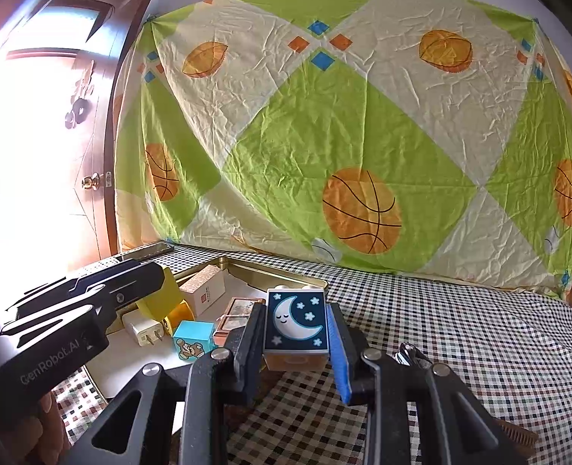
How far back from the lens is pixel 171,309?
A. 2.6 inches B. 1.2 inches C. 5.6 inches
C
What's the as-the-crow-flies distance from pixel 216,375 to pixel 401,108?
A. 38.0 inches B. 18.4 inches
B
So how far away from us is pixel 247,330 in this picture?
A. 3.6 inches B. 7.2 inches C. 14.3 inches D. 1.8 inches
A
